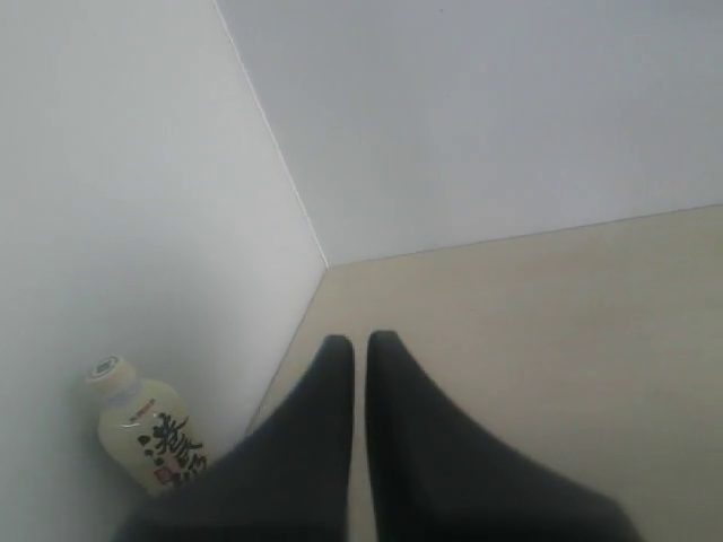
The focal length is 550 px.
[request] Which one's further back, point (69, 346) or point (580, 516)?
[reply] Point (69, 346)
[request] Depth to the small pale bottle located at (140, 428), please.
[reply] 42.5 centimetres
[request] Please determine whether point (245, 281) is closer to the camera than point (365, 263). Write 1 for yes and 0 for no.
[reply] 1
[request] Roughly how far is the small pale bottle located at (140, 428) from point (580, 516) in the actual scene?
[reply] 43.0 centimetres
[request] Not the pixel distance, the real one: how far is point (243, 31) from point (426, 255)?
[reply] 40.9 centimetres
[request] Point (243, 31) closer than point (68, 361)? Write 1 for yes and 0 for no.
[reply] 0
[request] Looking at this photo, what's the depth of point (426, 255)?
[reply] 84.7 centimetres
